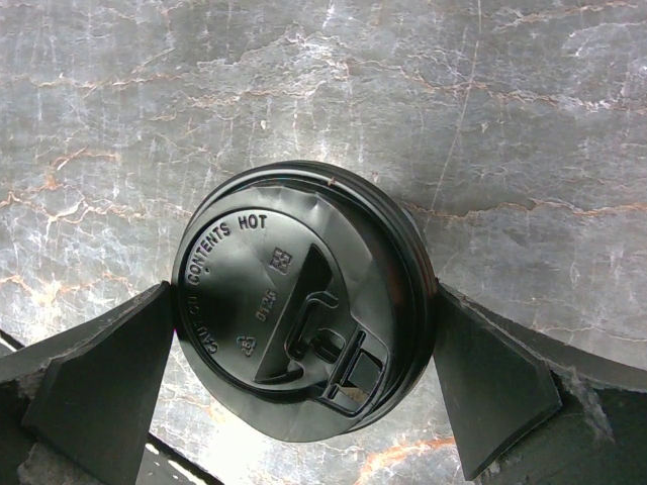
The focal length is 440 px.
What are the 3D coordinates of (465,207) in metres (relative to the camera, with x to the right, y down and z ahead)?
(0.069, -0.017, 0.218)

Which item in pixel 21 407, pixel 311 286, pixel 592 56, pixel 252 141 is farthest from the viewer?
pixel 252 141

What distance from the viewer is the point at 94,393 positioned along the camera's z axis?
0.294 ft

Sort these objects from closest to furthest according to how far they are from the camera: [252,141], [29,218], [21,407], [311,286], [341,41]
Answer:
[21,407] → [311,286] → [341,41] → [252,141] → [29,218]

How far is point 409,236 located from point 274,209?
0.130ft

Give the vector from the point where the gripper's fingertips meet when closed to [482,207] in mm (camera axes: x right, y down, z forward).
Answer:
(85, -34, 66)

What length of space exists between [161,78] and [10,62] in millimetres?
146

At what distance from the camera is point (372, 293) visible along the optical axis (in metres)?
0.118

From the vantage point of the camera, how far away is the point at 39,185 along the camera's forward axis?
0.318 m

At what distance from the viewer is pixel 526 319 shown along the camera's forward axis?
0.212 meters

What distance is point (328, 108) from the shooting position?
0.237 metres

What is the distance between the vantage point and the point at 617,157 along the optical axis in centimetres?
19.5

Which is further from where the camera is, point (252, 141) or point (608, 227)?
point (252, 141)

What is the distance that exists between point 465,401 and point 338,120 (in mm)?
164

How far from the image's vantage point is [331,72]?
23.5 cm

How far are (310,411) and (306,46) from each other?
0.631ft

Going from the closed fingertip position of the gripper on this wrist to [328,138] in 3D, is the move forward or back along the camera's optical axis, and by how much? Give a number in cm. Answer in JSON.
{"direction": "forward", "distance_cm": 9.0}

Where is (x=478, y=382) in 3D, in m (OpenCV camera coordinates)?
(0.037, 0.034, 0.107)

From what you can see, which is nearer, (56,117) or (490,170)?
(490,170)

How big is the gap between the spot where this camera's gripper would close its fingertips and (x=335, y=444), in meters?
0.143

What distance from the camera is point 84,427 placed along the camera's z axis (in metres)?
0.085

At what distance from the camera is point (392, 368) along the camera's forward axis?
0.391 feet

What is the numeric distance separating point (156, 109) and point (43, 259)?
152 millimetres

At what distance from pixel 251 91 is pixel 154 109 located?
0.072m

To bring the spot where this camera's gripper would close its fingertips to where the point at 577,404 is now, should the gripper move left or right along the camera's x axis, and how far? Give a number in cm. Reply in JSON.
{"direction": "right", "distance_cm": 4.8}

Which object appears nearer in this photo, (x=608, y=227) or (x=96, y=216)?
(x=608, y=227)

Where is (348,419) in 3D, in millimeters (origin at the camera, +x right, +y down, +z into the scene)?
(7, 50, 123)
